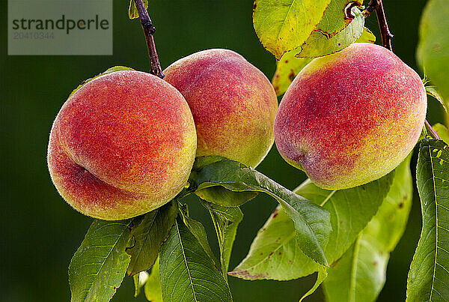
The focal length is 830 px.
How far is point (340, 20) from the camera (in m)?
0.354
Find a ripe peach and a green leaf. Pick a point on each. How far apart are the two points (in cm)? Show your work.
Ripe peach: pixel (121, 145), depth: about 34.9 cm
Green leaf: pixel (280, 231), depth: about 46.3 cm
Offset in the image plane: about 8.8 cm
Depth offset = 46.3 - 34.9 = 11.4 cm
Straight-line distance = sqrt(offset in the image plane^2 + depth offset^2) = sqrt(8.8^2 + 11.4^2) = 14.4 cm
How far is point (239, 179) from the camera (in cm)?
35.9
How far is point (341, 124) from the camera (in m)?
0.367
